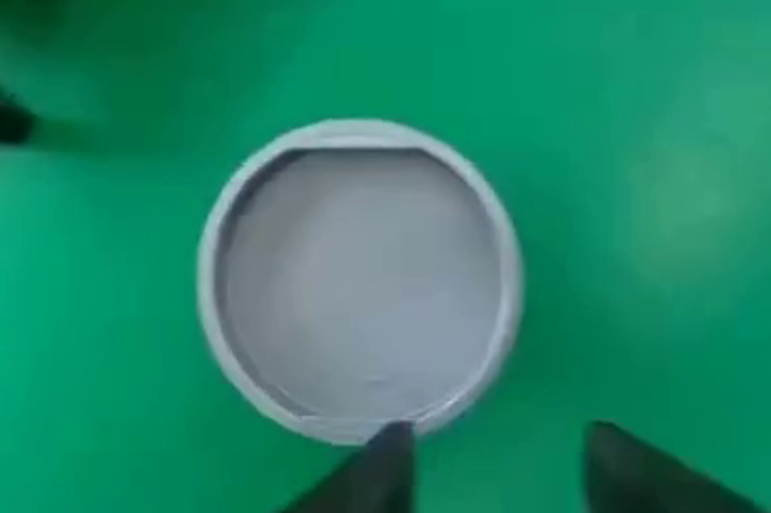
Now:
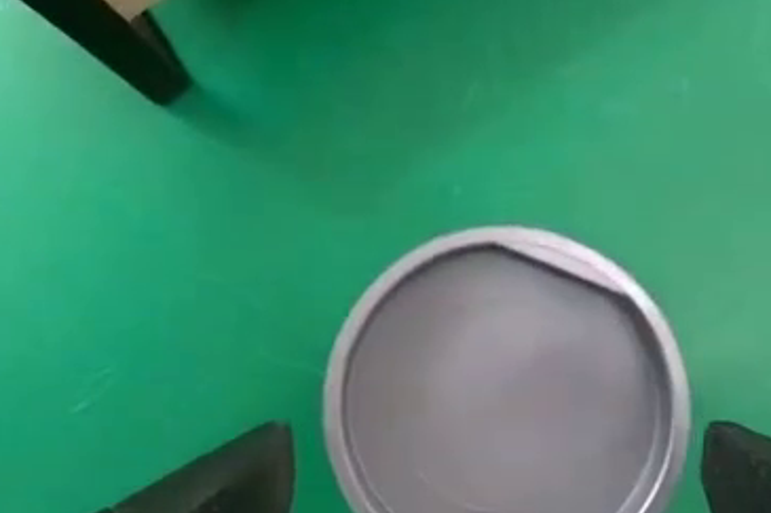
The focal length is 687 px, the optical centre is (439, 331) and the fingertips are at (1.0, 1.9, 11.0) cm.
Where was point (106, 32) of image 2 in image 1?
out of view
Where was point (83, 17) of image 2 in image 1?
out of view
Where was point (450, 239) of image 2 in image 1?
[257, 158]
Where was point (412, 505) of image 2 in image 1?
[319, 396]
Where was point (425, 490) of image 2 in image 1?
[321, 374]
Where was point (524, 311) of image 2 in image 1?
[347, 197]
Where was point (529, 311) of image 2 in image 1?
[350, 196]
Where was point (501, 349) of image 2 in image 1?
[337, 233]
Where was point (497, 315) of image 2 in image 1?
[327, 210]
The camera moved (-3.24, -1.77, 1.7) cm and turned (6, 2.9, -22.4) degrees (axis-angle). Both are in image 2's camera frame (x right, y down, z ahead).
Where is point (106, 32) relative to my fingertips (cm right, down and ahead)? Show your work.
In image 1: out of view, so can't triangulate
Depth ≈ 14.5 cm
Right of the camera = (x − centre x) × depth / focal length = (106 − 439) × 14.5 / 687 = -7.0 cm
Down from the camera = (y − centre y) × depth / focal length = (32 − 331) × 14.5 / 687 = -6.3 cm
From the fingertips = (right, down, depth) − fingertips = (-7.0, -6.3, 14.5) − (1.0, 1.9, 11.0) = (-8.0, -8.2, 3.5) cm
Between the fingers? no
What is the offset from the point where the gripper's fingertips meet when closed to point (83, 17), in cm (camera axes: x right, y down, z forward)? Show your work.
In image 1: out of view, so can't triangulate
Depth ≈ 13.8 cm
Right of the camera = (x − centre x) × depth / focal length = (83 − 439) × 13.8 / 687 = -7.2 cm
Down from the camera = (y − centre y) × depth / focal length = (17 − 331) × 13.8 / 687 = -6.3 cm
From the fingertips = (right, down, depth) − fingertips = (-7.2, -6.3, 13.8) − (1.0, 1.9, 11.0) = (-8.2, -8.2, 2.8) cm
Between the fingers? no
